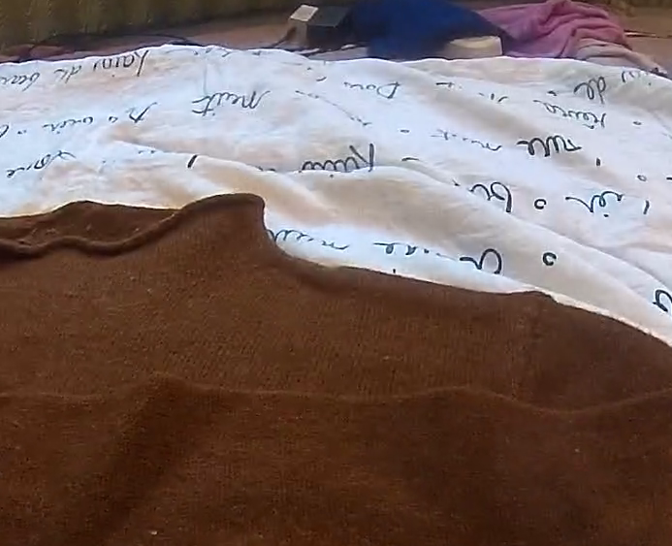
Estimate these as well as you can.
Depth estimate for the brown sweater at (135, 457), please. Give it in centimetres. The brown sweater at (135, 457) sits about 14.9 cm away.
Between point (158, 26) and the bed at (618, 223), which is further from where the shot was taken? That's point (158, 26).
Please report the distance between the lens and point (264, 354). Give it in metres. Around 0.199 m.
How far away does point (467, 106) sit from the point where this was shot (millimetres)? 379 mm, roughly.
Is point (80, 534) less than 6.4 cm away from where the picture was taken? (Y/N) N
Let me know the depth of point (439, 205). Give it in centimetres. Approximately 27.6 cm.
